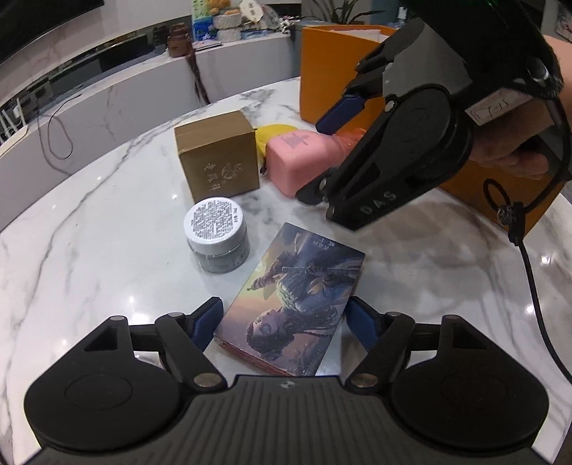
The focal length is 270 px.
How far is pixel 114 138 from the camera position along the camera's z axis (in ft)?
3.145

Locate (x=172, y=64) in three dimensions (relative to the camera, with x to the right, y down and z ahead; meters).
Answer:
(-0.506, -0.767, 0.916)

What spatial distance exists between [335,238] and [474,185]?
15.2 centimetres

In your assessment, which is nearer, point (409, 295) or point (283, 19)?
point (409, 295)

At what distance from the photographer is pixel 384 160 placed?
0.109 meters

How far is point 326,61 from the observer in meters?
0.226

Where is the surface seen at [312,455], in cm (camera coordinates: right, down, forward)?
(0.5, 4.1, 3.8)

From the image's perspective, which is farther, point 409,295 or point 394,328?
point 409,295

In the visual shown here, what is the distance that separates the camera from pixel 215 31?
1055 millimetres

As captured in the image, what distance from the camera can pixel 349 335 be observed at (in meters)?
0.151

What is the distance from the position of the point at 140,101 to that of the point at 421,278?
123.8 centimetres

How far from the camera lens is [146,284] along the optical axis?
0.563ft

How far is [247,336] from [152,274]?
0.096m

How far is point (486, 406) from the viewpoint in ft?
0.130

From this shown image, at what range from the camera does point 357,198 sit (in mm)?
121

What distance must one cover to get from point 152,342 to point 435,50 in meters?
0.173

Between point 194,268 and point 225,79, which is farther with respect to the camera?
point 225,79

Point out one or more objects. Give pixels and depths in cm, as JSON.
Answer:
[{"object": "flat illustrated box", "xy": [297, 297], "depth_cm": 13.9}, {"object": "pink bottle", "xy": [297, 157], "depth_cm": 19.3}, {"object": "marble table", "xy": [89, 233], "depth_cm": 20.0}]
